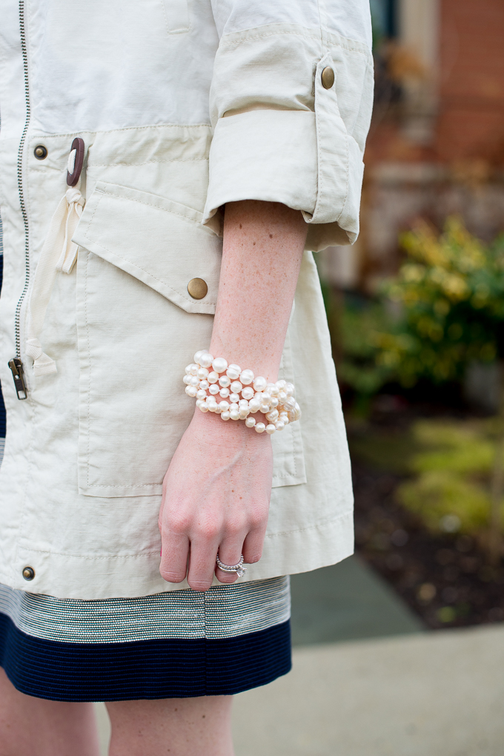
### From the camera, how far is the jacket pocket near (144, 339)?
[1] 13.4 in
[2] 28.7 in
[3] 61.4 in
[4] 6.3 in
2

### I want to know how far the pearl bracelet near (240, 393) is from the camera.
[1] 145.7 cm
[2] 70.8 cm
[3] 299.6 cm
2

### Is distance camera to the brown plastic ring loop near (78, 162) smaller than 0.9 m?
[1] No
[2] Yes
2

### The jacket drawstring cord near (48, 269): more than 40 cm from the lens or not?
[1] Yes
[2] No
1

